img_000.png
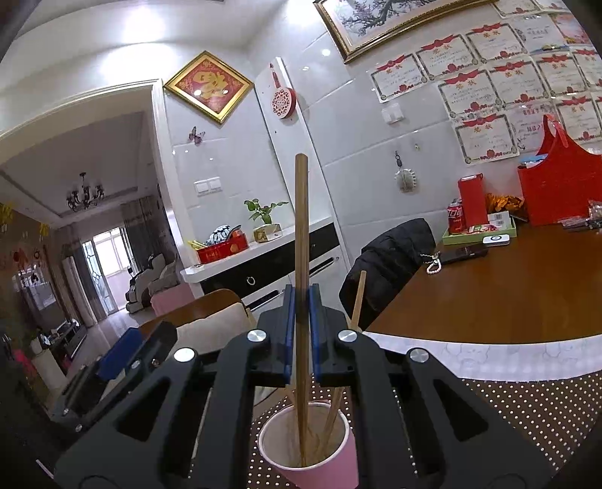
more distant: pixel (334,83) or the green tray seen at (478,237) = pixel (334,83)
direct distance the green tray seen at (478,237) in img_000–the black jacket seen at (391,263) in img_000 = 0.34 metres
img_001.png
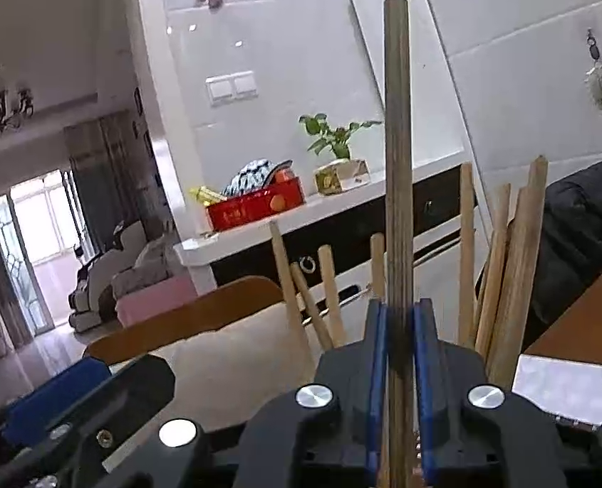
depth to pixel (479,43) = 1.16 metres
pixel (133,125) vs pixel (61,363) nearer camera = pixel (61,363)
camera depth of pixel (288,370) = 0.84 metres
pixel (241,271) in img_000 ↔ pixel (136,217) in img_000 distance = 5.34 metres
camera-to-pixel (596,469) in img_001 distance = 0.06 metres
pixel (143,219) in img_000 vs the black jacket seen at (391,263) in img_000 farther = pixel (143,219) in img_000
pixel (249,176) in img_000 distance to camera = 1.50 metres
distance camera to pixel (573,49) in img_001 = 0.90 metres
